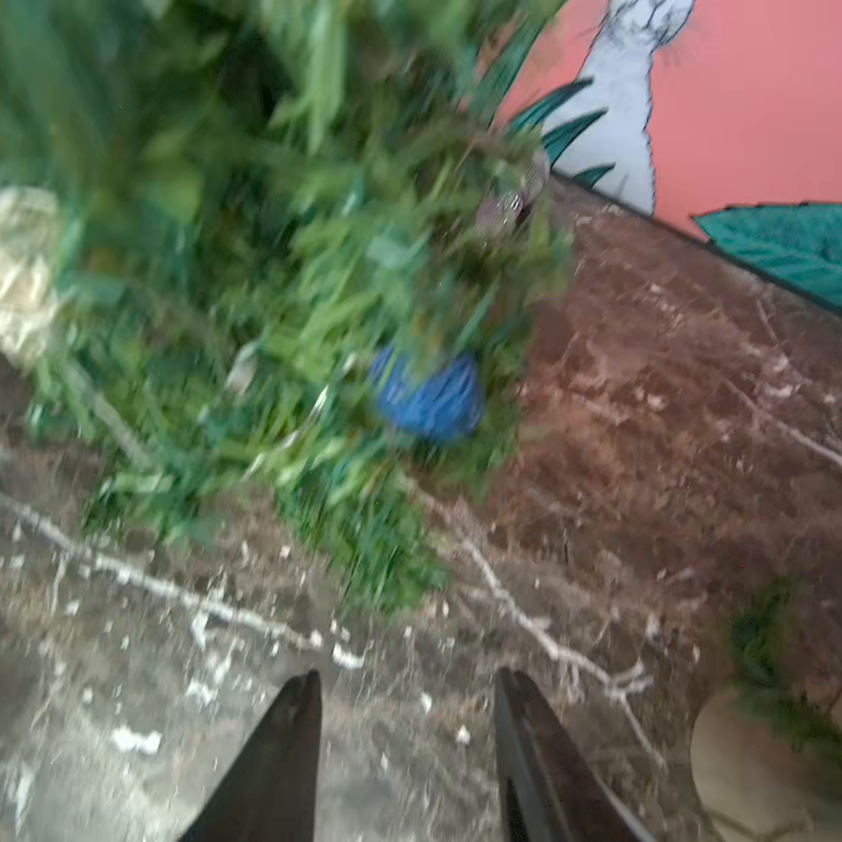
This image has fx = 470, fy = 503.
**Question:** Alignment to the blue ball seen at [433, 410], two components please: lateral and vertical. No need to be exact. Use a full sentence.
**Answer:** Centering the claw on the blue ball seen at [433, 410] means moving it 0.01 meters right and 0.04 meters up.

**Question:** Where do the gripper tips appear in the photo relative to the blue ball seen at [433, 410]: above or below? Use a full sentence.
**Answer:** The gripper tips appear below the blue ball seen at [433, 410] in the photo.

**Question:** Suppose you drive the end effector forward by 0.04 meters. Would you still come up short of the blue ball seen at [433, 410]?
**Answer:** Yes

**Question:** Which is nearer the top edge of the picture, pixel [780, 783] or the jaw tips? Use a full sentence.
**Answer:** The jaw tips are nearer the top of the picture than pixel [780, 783].

